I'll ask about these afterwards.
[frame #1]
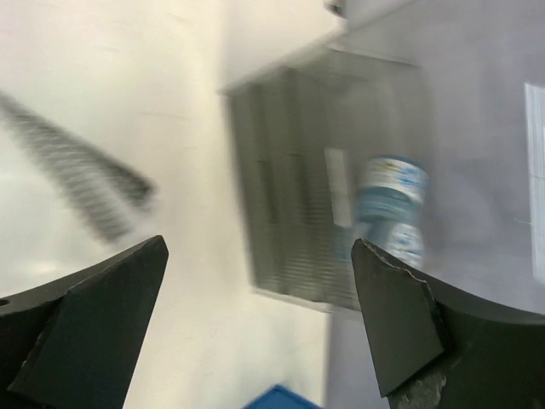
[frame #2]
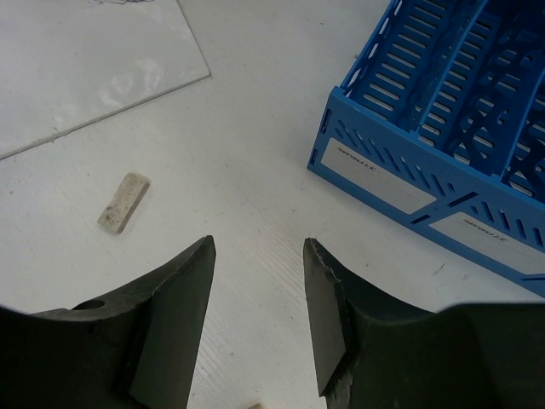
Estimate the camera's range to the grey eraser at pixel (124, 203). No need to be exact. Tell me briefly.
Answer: 299 mm from the camera.
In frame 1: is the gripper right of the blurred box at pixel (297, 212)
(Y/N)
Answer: N
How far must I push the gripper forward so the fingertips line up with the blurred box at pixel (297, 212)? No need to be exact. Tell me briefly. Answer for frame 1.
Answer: 140 mm or so.
